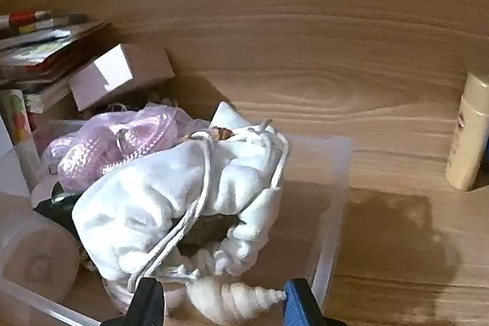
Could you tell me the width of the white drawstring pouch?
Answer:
5.2 cm
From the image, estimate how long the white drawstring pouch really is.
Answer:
8.1 cm
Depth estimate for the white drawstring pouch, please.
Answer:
11.8 cm
